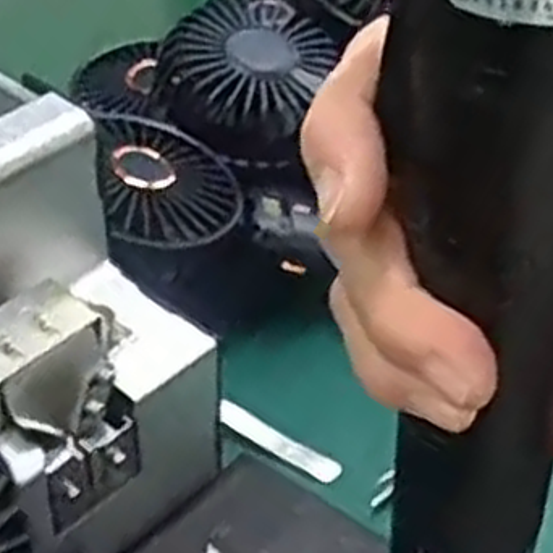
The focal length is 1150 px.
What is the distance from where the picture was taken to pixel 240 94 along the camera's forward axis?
1.675 feet

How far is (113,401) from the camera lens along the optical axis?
37.9 cm

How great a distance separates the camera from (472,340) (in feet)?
0.744

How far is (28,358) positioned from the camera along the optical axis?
0.357 metres

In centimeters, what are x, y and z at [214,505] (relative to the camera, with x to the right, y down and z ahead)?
(-2.4, 8.6, 43.2)

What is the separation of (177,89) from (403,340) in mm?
318

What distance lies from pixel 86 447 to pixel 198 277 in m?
0.113

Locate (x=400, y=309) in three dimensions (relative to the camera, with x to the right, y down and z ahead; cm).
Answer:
(2.4, 0.6, 22.6)

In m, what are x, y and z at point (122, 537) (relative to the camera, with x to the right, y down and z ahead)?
(-0.056, 0.095, 0.419)

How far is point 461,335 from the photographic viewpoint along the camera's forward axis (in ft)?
0.742

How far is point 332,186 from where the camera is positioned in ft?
0.723

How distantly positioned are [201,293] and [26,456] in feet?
0.436

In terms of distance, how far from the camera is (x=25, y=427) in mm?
358

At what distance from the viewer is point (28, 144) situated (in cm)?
37.3

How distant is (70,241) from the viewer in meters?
0.418
